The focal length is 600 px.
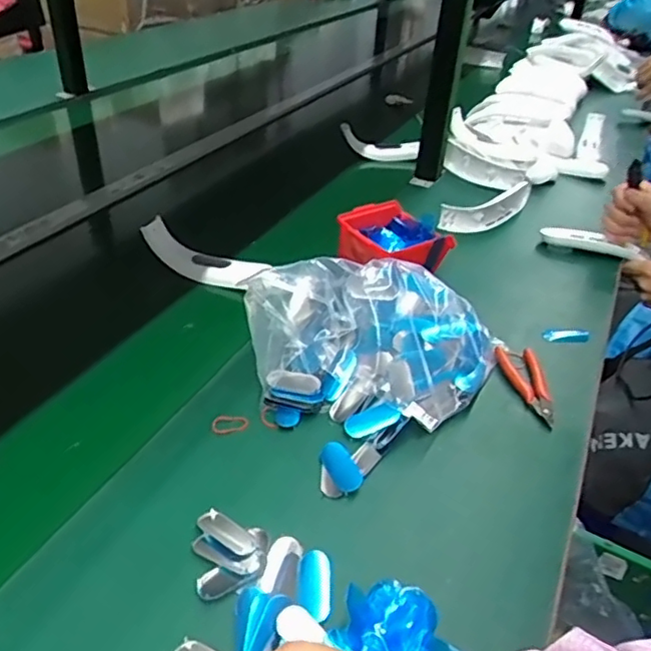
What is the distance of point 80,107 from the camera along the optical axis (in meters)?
1.418

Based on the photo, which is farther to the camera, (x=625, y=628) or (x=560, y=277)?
(x=560, y=277)

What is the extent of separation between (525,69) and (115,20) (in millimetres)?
1422

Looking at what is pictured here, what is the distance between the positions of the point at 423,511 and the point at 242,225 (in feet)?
4.488

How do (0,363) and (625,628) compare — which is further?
(0,363)

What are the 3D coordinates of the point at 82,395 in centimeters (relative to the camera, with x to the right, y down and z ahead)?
(-25.1, 7.2, 62.5)

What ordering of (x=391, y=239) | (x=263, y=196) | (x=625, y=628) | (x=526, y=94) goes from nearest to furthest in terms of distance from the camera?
(x=625, y=628) < (x=391, y=239) < (x=526, y=94) < (x=263, y=196)

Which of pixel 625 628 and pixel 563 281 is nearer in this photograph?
pixel 625 628

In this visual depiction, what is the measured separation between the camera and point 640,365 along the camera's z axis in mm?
1039

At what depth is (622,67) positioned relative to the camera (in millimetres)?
1785

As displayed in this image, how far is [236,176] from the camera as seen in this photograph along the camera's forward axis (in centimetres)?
167.8

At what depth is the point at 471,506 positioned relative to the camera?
21.85 inches

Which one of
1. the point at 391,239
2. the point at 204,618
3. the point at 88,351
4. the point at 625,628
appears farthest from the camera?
the point at 88,351

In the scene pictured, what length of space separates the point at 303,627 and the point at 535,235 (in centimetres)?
71.4

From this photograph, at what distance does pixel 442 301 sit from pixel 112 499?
0.382 metres

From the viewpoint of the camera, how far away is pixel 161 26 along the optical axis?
212.8cm

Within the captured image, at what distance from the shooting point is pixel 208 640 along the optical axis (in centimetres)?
43.8

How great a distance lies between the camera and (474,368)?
0.640 metres

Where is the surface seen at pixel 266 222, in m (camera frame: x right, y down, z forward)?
(-0.168, -0.295, 1.732)

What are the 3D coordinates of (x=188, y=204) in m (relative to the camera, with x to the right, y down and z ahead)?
(-0.416, -0.367, 1.839)

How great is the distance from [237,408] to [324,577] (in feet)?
0.671

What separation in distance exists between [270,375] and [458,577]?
0.879 ft

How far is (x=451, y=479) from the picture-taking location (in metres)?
0.579
